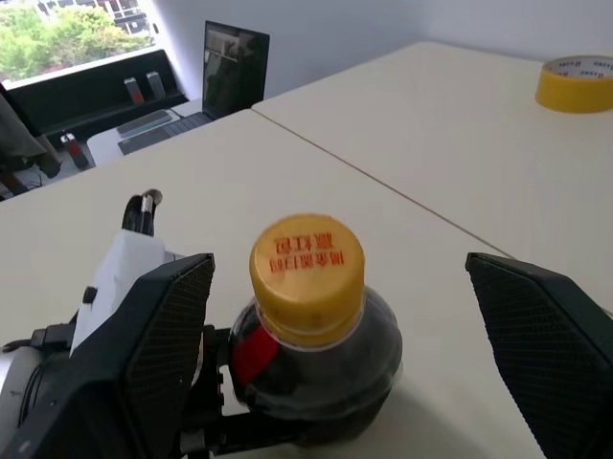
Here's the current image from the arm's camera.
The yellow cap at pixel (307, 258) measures 0.028 meters across.
